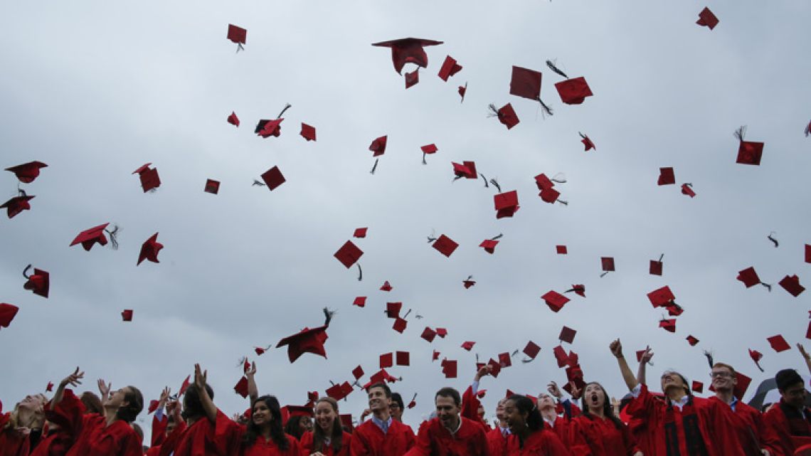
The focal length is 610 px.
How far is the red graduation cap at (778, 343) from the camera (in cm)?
975.0
